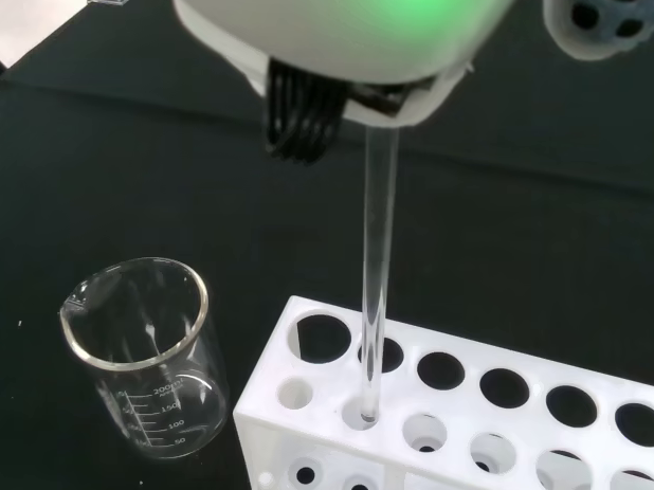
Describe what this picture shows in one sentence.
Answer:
A robot gripper holds a thin glass rod or tube over a white rack with round holes, with an empty glass beaker to the left on a black surface.
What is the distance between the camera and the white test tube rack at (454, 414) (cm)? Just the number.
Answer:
27.5
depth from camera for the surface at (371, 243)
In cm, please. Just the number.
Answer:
19.0
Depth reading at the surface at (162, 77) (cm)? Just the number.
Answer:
63.0
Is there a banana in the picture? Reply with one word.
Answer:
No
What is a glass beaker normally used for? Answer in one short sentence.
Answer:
It is used for holding, mixing and roughly measuring liquids.
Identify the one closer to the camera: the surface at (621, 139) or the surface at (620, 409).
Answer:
surface at (620, 409)
